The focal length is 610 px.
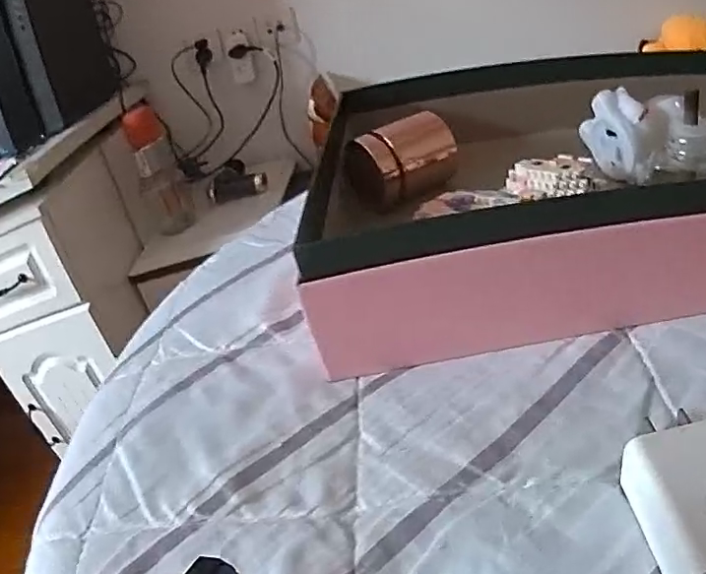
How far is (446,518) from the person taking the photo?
0.545ft

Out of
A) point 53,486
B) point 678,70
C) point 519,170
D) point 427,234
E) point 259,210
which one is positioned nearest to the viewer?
point 427,234

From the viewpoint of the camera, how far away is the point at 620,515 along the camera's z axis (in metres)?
0.149

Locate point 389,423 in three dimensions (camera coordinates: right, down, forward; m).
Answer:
(0.012, 0.047, 0.206)

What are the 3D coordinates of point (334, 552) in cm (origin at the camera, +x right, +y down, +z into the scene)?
(-0.8, 7.6, 16.6)

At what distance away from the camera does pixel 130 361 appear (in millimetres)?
289

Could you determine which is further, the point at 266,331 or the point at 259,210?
the point at 259,210

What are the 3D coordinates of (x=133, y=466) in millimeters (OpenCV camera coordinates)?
(-88, 65, 220)

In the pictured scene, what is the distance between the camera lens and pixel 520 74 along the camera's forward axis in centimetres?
38.8

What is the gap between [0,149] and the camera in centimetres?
101.7

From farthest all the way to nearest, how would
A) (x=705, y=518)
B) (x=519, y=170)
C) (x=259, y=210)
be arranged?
(x=259, y=210)
(x=519, y=170)
(x=705, y=518)

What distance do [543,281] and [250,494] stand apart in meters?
0.126

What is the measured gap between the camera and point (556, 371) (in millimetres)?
206

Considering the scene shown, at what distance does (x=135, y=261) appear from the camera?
114.4 centimetres

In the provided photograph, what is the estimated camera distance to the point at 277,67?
1.269 metres

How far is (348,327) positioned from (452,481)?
72 mm

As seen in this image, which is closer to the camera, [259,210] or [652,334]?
[652,334]

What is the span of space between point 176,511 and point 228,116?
1.243 meters

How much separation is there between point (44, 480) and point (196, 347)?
1350mm

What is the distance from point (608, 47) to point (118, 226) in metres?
1.077

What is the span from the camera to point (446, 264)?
0.209 meters

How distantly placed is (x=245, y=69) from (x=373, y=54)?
276 mm

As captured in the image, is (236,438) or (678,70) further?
(678,70)
